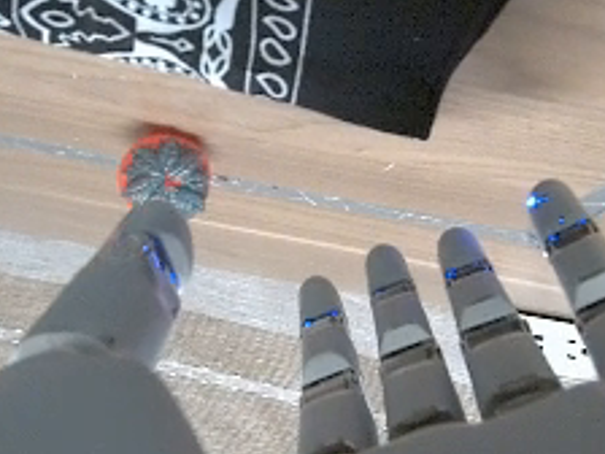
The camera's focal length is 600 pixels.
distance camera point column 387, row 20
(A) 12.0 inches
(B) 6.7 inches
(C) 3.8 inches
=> (B)
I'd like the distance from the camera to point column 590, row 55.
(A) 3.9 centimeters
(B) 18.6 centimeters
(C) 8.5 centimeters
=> (B)
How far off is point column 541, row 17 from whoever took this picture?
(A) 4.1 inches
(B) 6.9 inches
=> (B)
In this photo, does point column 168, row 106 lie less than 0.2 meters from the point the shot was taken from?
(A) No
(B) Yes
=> (A)
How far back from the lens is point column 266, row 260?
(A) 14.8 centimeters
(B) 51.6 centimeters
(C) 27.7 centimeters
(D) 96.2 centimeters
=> (B)
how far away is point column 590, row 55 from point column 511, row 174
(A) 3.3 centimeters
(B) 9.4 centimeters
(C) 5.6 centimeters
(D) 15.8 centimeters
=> (B)
